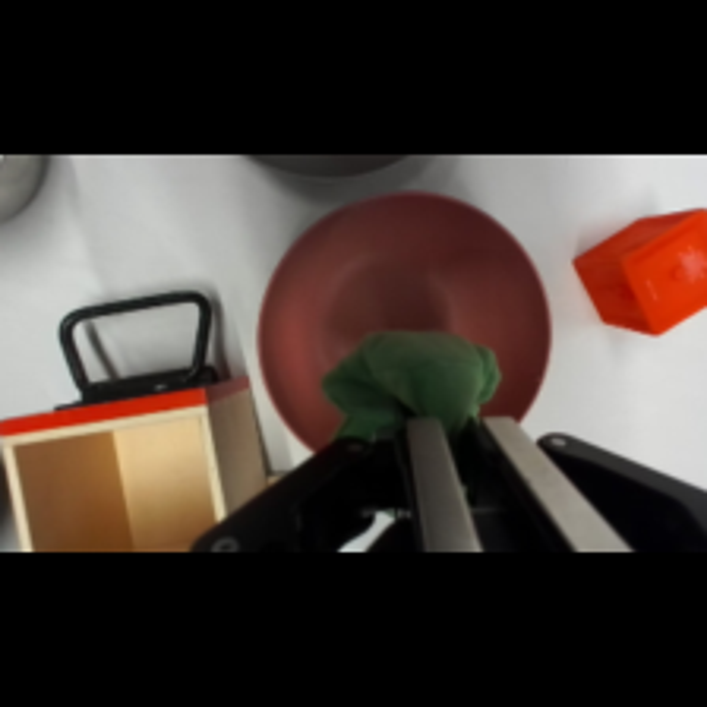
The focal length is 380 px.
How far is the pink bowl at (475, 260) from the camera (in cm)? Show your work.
True size ≈ 16.9 cm
Opposite edges: (259, 337), (543, 293)
Apparent size = √((543 − 259)² + (337 − 293)²) = 287 px
Distance from the camera = focal length × true size / apparent size = 380 × 16.9 / 287 = 22.4 cm
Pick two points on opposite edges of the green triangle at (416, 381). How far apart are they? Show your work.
True size ≈ 6.5 cm
Opposite edges: (327, 393), (496, 372)
Apparent size = √((496 − 327)² + (393 − 372)²) = 170 px
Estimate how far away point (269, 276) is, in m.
0.276
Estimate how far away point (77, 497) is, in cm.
25.0
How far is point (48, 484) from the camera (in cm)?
22.9
